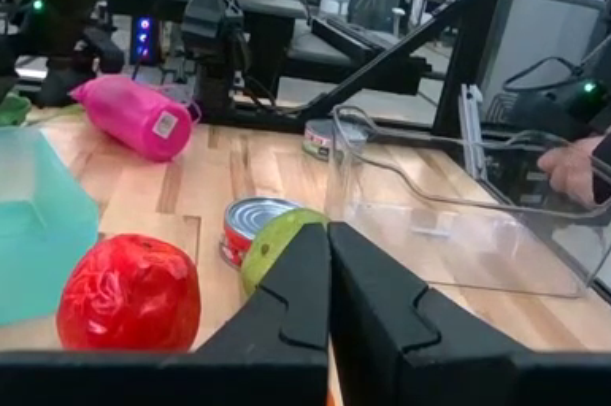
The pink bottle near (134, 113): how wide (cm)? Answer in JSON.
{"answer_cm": 7.1}

